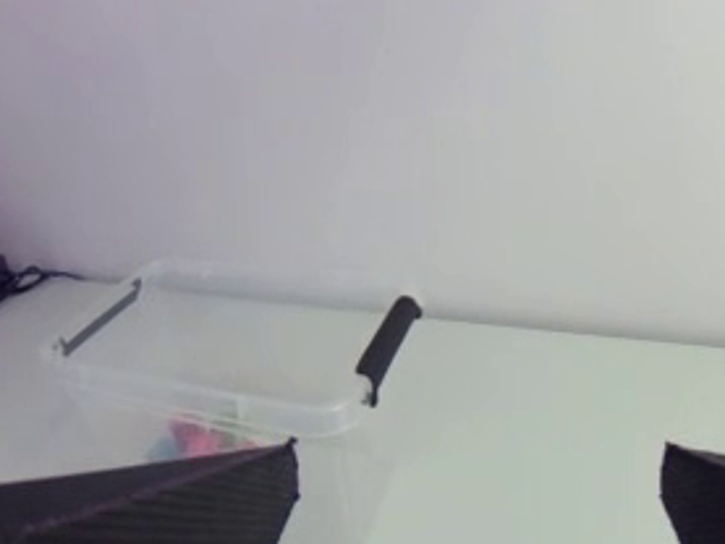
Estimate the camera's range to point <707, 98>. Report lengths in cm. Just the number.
54.8
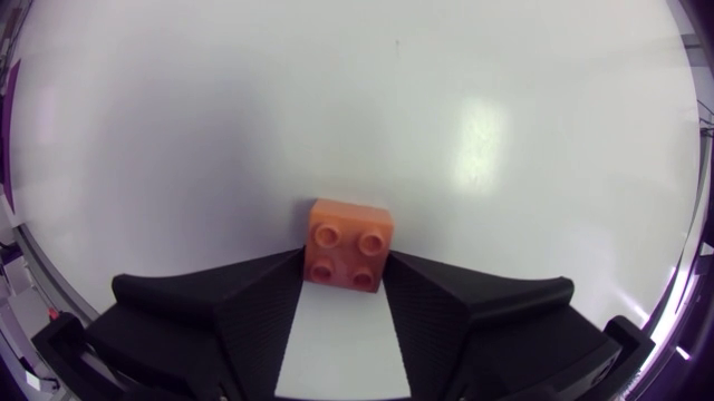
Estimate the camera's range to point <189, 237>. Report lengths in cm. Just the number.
11.7
